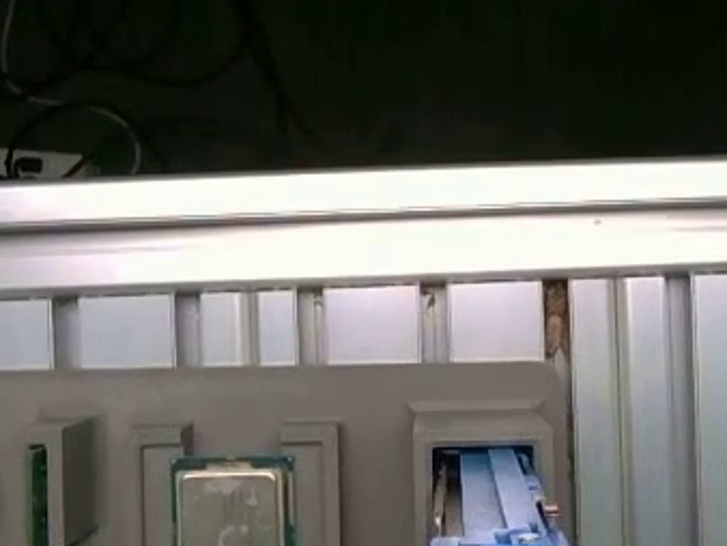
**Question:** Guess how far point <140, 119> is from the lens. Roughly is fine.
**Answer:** 1143 millimetres.

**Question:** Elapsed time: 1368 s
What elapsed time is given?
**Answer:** The elapsed time given is 1368 s.

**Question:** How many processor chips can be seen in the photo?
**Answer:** There is one processor chip in the photo.

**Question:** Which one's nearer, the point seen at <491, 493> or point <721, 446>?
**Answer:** The point seen at <491, 493>.

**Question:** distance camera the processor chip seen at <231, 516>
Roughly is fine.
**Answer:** 259 millimetres.

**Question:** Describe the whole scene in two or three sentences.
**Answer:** A grey fixture holding computer parts sits on a surface of grooved silvery metal profiles. A bright metal rail runs across the view behind it. Beyond the rail the background is very dark, with some loose cables at the upper left.

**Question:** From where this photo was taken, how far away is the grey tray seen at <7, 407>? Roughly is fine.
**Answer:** 278 millimetres.

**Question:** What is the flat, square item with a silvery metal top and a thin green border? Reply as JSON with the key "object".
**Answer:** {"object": "processor chip"}

